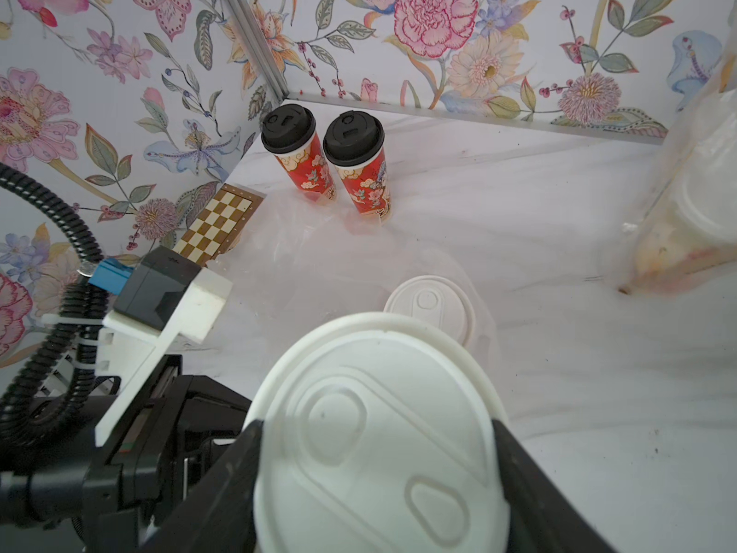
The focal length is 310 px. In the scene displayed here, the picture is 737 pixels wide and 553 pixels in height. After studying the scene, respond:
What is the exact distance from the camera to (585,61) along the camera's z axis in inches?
19.50

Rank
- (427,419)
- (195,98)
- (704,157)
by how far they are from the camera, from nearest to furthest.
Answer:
(427,419) → (704,157) → (195,98)

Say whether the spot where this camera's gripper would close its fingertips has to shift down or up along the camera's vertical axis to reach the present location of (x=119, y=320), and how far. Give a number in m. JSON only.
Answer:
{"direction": "up", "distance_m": 0.028}

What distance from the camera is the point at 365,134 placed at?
1.347 feet

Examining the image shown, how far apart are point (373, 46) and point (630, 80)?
472 millimetres

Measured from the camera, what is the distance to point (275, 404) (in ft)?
0.303

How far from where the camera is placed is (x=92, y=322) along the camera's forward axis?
0.156 m

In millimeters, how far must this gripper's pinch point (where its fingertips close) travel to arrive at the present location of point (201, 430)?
122

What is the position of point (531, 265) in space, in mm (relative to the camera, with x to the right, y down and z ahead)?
(250, -17, 468)

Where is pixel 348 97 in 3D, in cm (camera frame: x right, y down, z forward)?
(-4.9, -42.7, 77.5)

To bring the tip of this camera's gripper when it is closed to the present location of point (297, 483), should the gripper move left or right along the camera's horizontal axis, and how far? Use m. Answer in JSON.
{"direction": "left", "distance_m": 0.021}

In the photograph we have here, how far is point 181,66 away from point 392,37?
1.463 feet

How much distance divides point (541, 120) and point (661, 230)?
36.8cm

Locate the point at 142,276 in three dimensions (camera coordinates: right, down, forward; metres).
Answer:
(-0.110, 0.000, 0.151)

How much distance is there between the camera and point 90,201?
0.580 metres

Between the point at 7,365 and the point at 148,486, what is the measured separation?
66.4 cm

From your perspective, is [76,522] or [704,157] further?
[704,157]

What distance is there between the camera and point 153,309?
0.154 metres

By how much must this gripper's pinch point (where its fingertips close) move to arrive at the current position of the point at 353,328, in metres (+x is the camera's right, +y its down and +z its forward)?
(-0.007, -0.032, 0.004)

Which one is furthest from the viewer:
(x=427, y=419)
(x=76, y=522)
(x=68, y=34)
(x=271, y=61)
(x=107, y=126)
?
(x=271, y=61)

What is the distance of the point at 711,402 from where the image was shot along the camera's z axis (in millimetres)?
353

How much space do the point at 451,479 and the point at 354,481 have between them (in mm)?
25

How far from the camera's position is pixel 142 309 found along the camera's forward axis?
0.153 m

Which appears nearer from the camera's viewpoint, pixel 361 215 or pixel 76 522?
pixel 76 522

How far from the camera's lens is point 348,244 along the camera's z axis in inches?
22.17

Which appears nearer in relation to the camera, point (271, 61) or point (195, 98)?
point (195, 98)

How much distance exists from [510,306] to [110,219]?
75.1 centimetres
